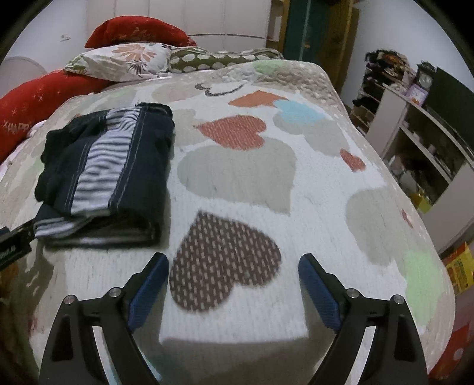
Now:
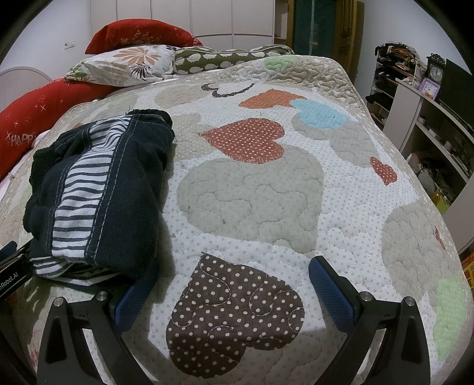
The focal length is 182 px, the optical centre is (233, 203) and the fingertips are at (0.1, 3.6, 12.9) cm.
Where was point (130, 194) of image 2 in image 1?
[148, 165]
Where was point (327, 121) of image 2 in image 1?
[305, 119]
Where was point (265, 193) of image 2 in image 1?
[249, 173]
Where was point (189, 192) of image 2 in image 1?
[187, 169]
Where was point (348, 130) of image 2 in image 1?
[322, 127]
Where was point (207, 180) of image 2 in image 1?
[201, 161]
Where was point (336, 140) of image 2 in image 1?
[311, 134]
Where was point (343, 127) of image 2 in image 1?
[318, 124]
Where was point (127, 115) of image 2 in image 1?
[136, 106]
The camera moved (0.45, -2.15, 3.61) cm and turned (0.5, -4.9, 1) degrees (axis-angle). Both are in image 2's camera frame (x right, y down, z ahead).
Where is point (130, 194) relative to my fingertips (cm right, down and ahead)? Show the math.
In image 1: (148, 165)
Lens distortion: large, but it mostly cancels out here
Without the rotation = (148, 165) rotated by (-0.5, 4.9, -1) degrees = (166, 169)
Parallax in x = 166 - 130 = 36 px
Pixels from centre = 166 - 233 = -67 px
Depth = (focal length * move right - pixels from centre * move ahead) / parallax = (182 * 0.45 - (-67) * 3.61) / 36 = (81.9 - (-241.87)) / 36 = 323.77 / 36 = 9.0 cm
Right of the camera: about -5.7 cm
Down from the camera: about -0.5 cm
From the fingertips = (right, down, depth) - fingertips = (-5.7, -0.5, 9.0) - (0.1, 3.6, 12.9) = (-5.8, -4.1, -3.9) cm
Between the fingers? no
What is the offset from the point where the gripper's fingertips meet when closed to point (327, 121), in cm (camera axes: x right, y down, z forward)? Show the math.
In image 1: (305, 119)
Lens distortion: too large to triangulate
Depth by eye: about 20.4 cm
Right of the camera: about 12.7 cm
Down from the camera: about -11.0 cm
From the fingertips = (right, down, depth) - fingertips = (12.7, -11.0, 20.4) - (0.1, 3.6, 12.9) = (12.6, -14.6, 7.5) cm
Between the fingers? no
